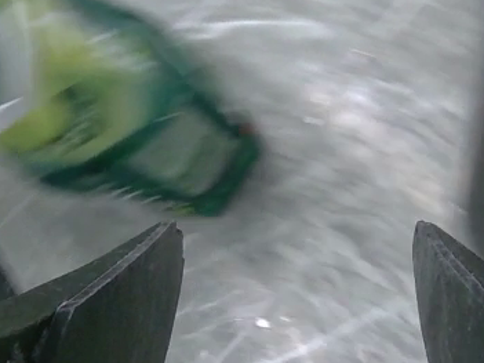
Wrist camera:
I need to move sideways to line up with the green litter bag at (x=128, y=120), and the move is 8.8 centimetres to the left.
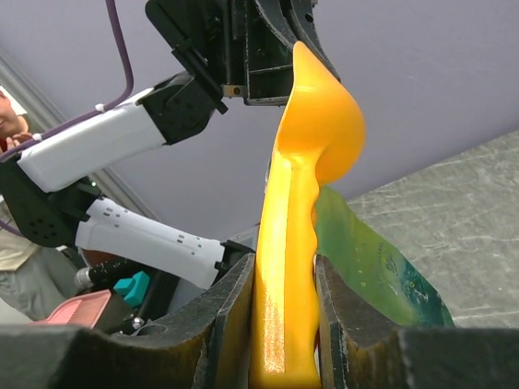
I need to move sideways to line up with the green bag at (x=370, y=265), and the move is 7.1 centimetres to the right.
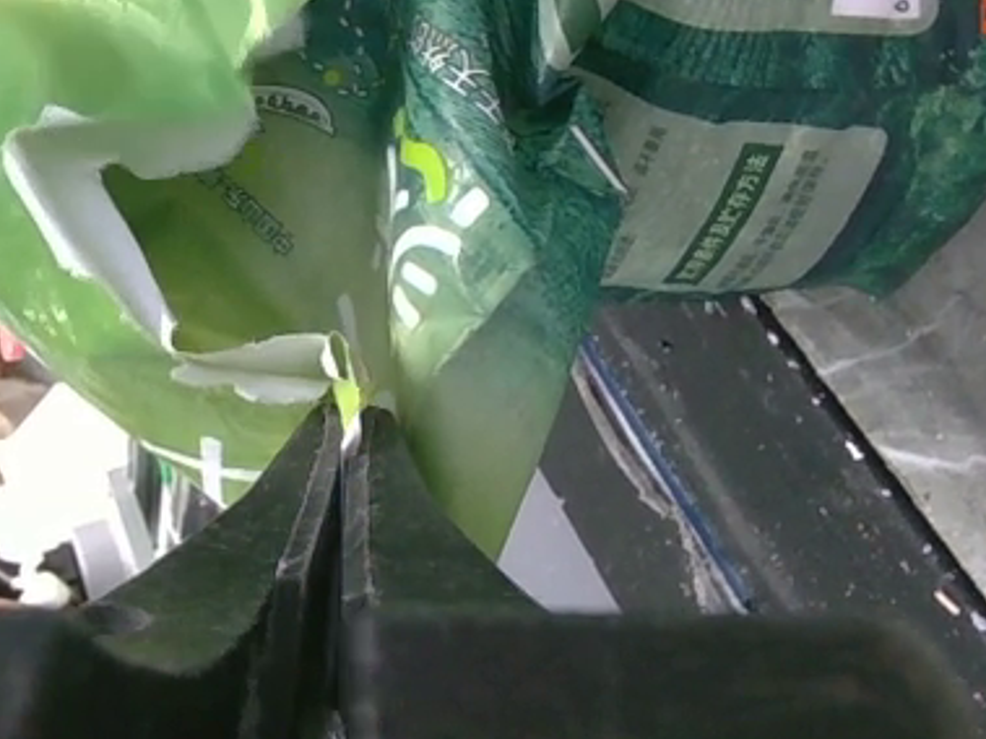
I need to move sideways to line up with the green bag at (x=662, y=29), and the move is 4.3 centimetres to the right.
